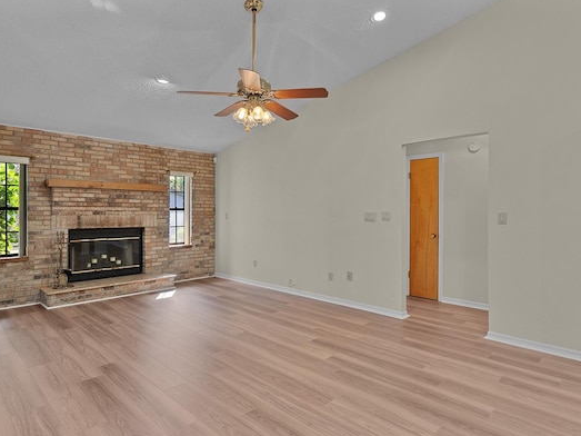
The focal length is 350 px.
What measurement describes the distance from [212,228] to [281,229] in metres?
2.05

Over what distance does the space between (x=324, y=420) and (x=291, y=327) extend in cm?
188

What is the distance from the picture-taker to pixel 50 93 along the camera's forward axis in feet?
13.5

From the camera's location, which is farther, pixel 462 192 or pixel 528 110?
pixel 462 192

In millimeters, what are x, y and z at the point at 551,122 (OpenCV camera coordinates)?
(2547, -927, 3491)

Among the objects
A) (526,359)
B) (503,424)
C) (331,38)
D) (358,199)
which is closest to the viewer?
(503,424)

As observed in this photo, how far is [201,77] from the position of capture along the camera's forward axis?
416 cm

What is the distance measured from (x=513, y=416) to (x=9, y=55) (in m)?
5.18

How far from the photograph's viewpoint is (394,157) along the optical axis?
4.60m

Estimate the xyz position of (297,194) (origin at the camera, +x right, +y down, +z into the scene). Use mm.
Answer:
(103, -395, 5777)

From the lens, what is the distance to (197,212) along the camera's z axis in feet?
23.3

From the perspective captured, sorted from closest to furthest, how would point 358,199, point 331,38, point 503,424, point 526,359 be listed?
point 503,424
point 526,359
point 331,38
point 358,199

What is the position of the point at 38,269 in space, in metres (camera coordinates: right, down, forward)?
(-3.81, 0.78, 5.09)

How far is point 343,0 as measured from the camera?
3345 millimetres

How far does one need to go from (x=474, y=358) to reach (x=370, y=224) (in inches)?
81.9

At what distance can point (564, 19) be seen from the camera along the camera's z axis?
3.41m

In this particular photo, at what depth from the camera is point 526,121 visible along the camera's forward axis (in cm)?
363

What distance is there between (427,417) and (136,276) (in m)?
5.24

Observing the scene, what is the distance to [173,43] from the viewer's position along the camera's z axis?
3.49 metres

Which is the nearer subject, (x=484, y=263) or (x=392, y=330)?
(x=392, y=330)

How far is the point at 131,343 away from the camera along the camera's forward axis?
355 centimetres

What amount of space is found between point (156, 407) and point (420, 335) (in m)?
2.84

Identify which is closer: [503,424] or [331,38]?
[503,424]
